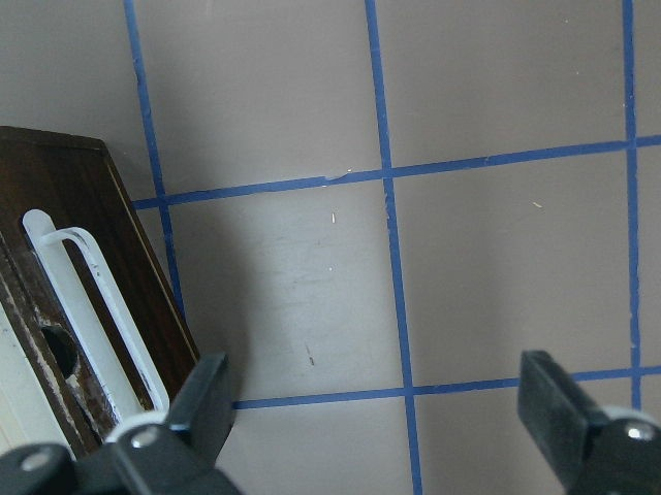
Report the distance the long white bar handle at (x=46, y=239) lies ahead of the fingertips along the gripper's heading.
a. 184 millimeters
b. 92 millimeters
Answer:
a
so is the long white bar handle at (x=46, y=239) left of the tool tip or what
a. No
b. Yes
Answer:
b
